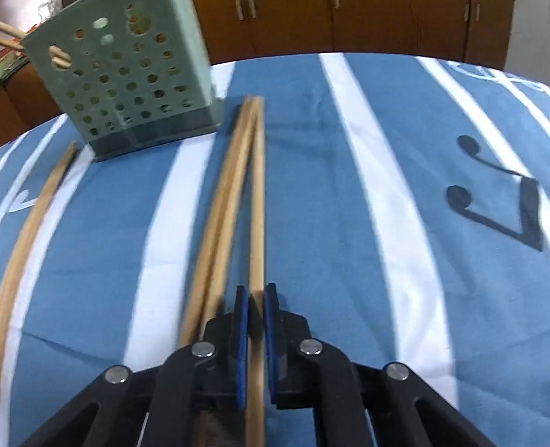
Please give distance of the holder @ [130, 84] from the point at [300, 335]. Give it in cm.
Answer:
Estimated: 20.1 cm.
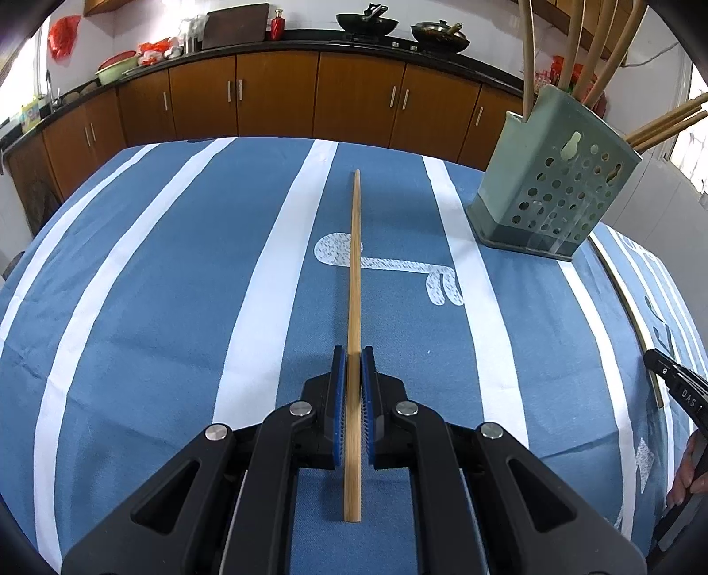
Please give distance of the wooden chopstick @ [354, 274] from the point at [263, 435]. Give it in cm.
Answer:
Estimated: 11.1 cm.
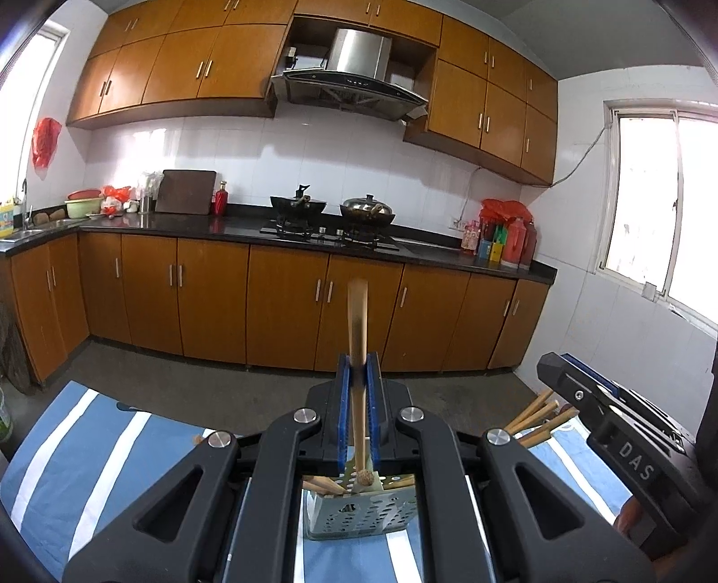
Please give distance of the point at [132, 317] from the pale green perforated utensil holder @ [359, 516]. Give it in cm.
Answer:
Estimated: 159.7 cm.
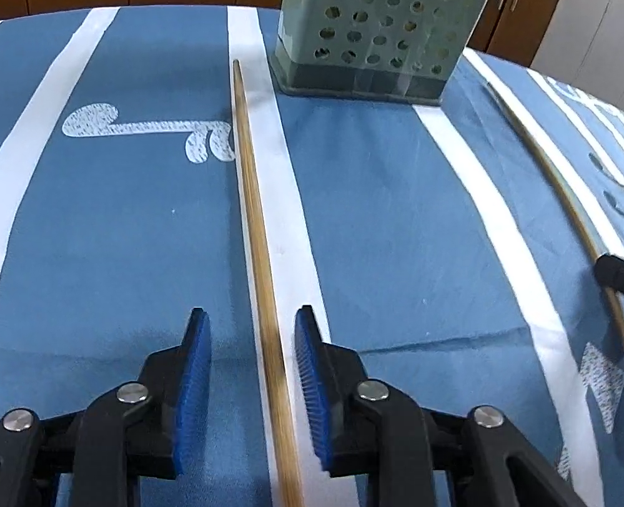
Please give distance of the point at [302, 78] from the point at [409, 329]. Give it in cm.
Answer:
Estimated: 16.5 cm.
